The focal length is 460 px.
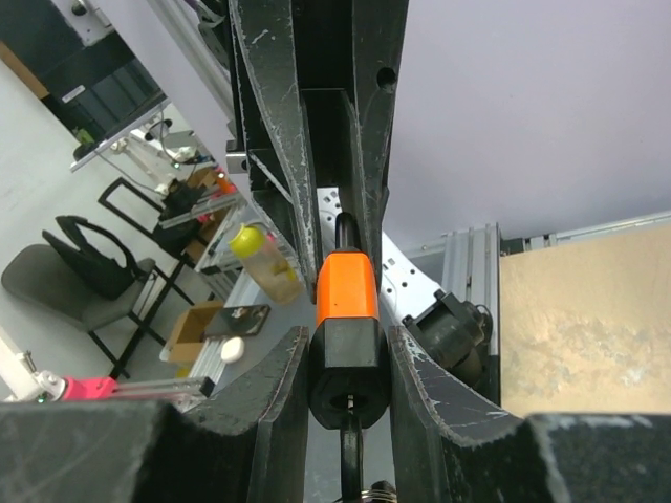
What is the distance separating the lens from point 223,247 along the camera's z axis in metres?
1.32

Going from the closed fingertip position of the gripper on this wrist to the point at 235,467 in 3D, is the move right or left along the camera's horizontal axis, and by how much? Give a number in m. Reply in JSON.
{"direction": "left", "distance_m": 0.016}

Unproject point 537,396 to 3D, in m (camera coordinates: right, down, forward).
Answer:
(0.241, 0.173, 0.528)

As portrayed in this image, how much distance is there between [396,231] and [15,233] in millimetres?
2236

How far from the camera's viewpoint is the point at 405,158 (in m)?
0.74

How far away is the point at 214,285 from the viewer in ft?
4.43

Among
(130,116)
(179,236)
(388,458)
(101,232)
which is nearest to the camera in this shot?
(388,458)

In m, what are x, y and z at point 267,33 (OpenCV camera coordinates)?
(-0.024, -0.077, 0.162)

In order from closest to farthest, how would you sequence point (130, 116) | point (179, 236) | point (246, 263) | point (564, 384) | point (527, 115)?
point (564, 384), point (527, 115), point (246, 263), point (130, 116), point (179, 236)

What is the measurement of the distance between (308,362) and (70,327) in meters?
2.69

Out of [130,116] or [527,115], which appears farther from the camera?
[130,116]

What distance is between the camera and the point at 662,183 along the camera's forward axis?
641 millimetres

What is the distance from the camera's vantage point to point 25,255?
2245 mm

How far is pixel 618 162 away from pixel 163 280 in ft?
8.56

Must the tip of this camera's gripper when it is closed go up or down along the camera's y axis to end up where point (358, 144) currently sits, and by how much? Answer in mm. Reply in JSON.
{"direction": "up", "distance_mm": 68}

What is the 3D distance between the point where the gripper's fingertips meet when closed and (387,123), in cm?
8.1

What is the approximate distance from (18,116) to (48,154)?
0.731 ft

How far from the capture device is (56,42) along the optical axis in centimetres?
96.3

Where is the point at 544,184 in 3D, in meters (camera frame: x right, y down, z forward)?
(0.328, -0.104, 0.698)

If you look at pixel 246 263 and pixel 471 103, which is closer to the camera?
pixel 471 103

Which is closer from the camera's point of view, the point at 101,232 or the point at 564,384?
the point at 564,384

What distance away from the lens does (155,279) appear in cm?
269.2

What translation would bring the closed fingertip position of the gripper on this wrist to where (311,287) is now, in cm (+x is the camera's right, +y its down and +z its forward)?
(-1.4, -1.5, 1.5)

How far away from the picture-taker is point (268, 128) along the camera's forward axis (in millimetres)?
167

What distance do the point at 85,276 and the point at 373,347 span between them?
248.2cm

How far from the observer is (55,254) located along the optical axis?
235.4 centimetres

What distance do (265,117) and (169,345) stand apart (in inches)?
62.62
